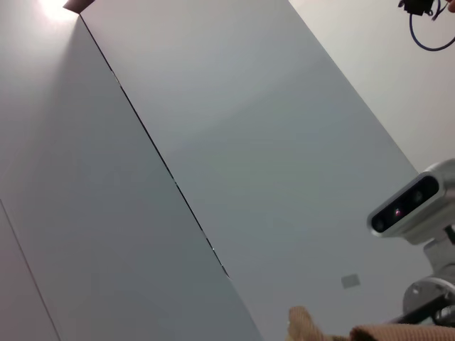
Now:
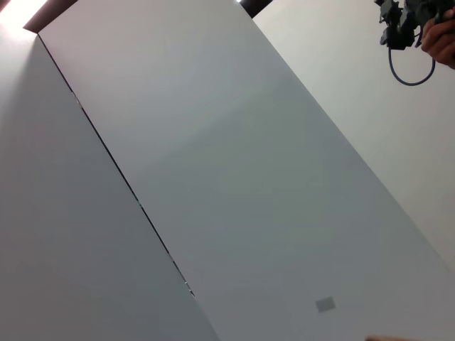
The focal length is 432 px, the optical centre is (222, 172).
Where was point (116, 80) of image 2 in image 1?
[153, 60]
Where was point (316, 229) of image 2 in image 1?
[344, 208]
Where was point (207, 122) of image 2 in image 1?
[240, 102]
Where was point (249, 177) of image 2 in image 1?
[280, 156]
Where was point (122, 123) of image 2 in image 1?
[158, 101]
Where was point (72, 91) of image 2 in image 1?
[111, 70]
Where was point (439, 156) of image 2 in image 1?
out of view
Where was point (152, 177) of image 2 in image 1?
[186, 155]
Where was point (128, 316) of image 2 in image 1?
[162, 282]
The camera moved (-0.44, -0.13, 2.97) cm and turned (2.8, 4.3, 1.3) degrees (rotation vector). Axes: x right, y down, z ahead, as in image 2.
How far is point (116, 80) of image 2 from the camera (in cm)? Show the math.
In image 1: (153, 60)
Lens distortion: small
With the camera's turn undone = (153, 60) rotated by (-2.8, -4.3, -1.3) degrees = (118, 83)
Disparity in y = 83 − 80 = 3 px, too small to triangulate
Depth by eye ≈ 96.4 cm
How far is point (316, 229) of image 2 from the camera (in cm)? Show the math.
In image 1: (344, 208)
Lens distortion: small
With the camera's turn undone = (344, 208) rotated by (-2.8, -4.3, -1.3) degrees = (311, 226)
Disparity in x = 311 − 316 = -5 px, too small to triangulate
Depth by eye ≈ 80.1 cm
